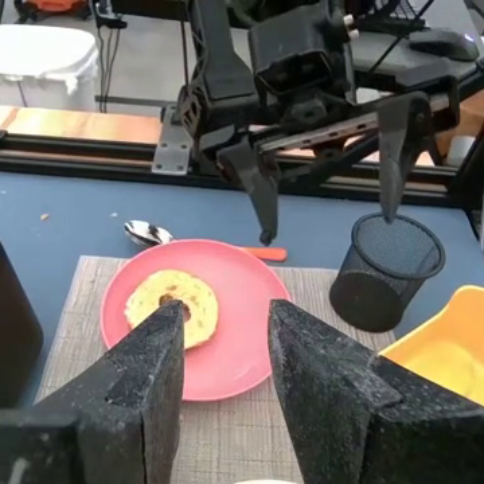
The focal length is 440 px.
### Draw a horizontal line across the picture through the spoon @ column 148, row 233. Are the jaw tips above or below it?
Below.

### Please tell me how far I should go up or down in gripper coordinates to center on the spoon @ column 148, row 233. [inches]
4.5 down

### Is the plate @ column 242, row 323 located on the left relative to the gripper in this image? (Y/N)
N.

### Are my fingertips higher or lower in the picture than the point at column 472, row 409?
Higher.

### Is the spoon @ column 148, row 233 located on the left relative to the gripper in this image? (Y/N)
Y.

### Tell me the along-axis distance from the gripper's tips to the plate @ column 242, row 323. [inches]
12.5

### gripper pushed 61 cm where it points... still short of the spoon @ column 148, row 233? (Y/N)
N.

